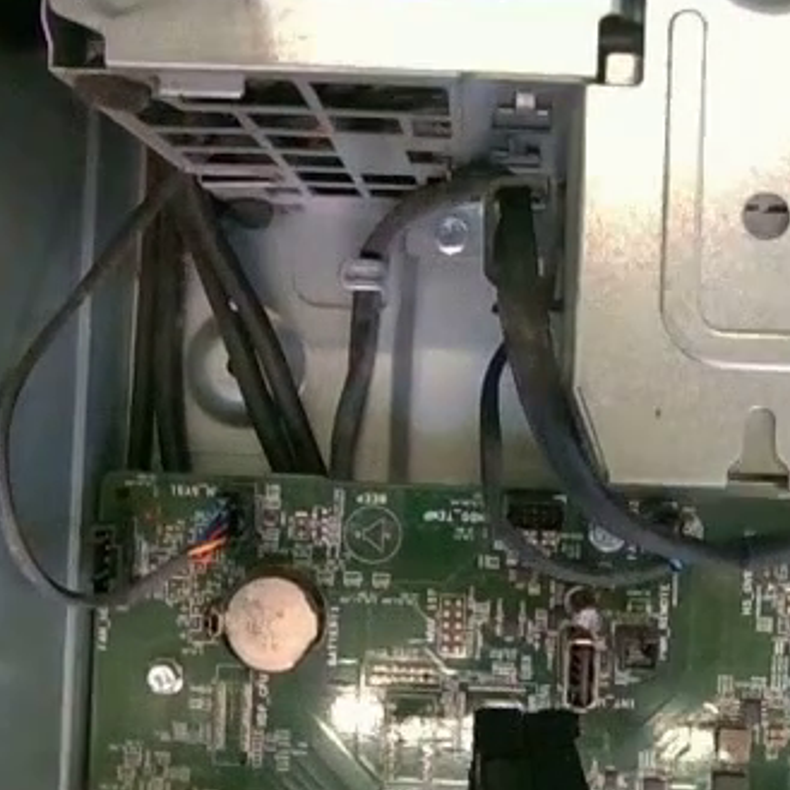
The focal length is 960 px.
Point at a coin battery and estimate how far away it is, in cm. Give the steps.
Location: (274, 620)
Opposite edges: (238, 655), (306, 587)
Span in the image = √((306 - 238)² + (655 - 587)²) = 96 px
True span ≈ 2.1 cm
Depth = focal length · true span / span in the image = 960 · 2.1 / 96 = 21.0 cm
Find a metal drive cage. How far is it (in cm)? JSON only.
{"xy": [759, 248], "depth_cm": 12.4}
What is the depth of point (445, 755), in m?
0.205
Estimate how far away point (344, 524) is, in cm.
20.6
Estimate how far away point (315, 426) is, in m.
0.223
